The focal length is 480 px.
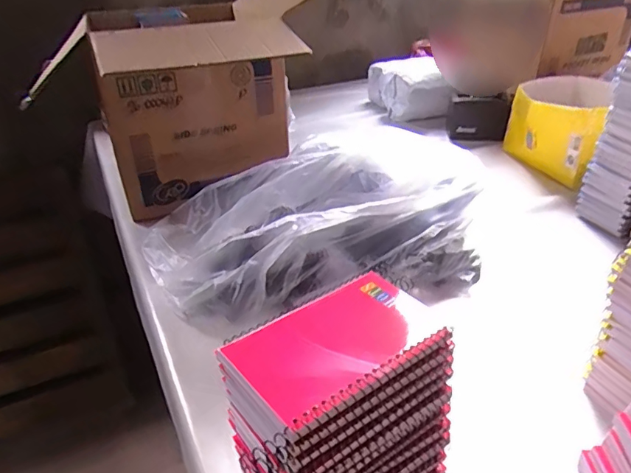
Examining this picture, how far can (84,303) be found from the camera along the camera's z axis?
140.7 centimetres

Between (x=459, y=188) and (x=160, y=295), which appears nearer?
(x=160, y=295)

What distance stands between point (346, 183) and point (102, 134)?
2.518 feet

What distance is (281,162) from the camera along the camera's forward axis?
663 mm

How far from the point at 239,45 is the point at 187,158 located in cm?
20.9

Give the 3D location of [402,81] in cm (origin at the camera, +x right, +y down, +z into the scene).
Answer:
(19.7, -35.2, 110.1)

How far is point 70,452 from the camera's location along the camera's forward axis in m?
1.292

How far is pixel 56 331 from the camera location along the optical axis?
1.385m

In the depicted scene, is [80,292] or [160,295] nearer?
[160,295]

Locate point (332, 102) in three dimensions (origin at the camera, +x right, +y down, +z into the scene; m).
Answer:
(0.046, -0.370, 1.334)

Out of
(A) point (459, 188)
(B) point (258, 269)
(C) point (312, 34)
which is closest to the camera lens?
(B) point (258, 269)

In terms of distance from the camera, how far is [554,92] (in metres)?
0.962

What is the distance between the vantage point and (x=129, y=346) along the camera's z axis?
1450 millimetres

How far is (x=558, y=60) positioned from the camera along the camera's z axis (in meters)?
1.115

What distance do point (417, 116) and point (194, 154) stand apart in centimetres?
57.8

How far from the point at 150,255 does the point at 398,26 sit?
1350mm

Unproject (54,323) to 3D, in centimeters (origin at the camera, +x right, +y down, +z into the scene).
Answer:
(-74.4, 24.9, 138.0)

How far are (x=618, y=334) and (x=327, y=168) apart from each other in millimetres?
369

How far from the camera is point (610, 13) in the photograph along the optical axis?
3.586 feet

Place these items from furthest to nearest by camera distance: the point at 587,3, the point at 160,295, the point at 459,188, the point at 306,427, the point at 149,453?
the point at 149,453 > the point at 587,3 > the point at 459,188 > the point at 160,295 > the point at 306,427

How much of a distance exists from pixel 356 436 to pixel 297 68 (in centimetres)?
126.7

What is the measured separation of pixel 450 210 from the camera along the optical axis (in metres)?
0.692

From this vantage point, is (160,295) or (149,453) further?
(149,453)
